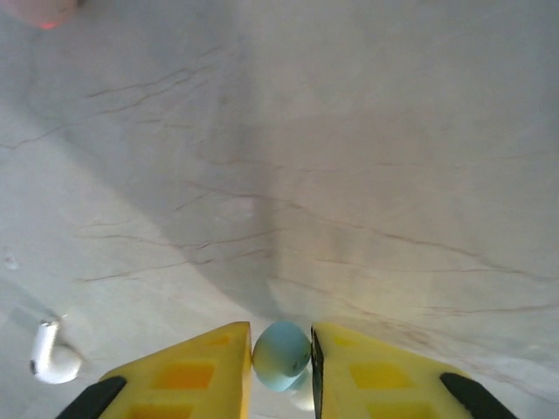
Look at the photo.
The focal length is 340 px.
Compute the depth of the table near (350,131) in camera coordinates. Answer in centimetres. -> 6.9 centimetres
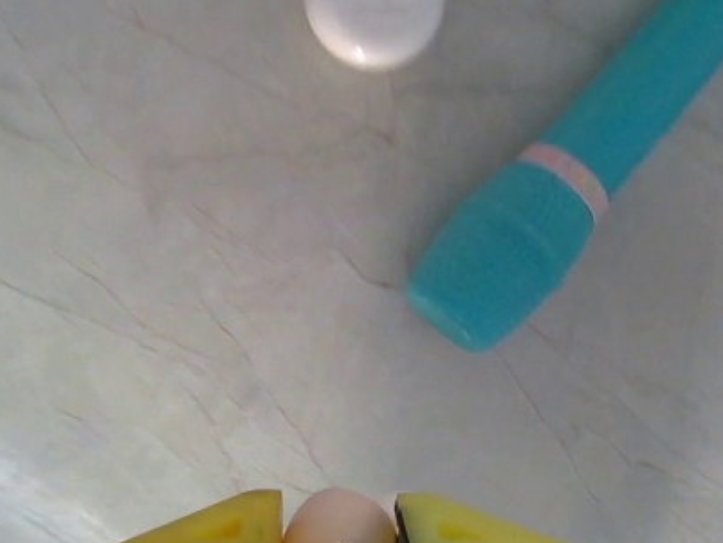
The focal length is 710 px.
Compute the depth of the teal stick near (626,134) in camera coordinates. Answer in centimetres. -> 24.9 centimetres
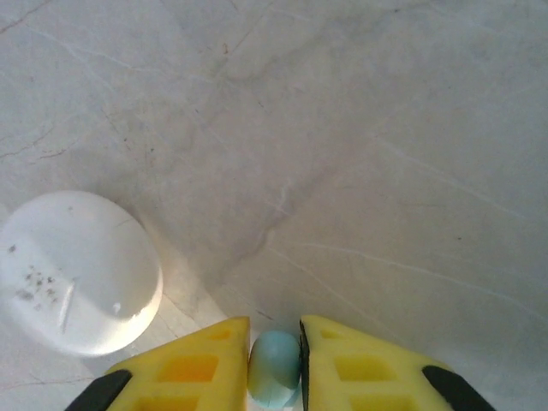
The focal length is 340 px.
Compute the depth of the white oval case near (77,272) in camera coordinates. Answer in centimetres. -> 8.5 centimetres
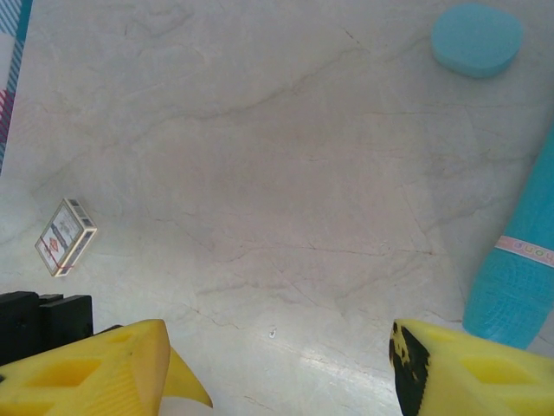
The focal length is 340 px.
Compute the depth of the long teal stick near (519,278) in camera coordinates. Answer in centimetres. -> 20.7 centimetres
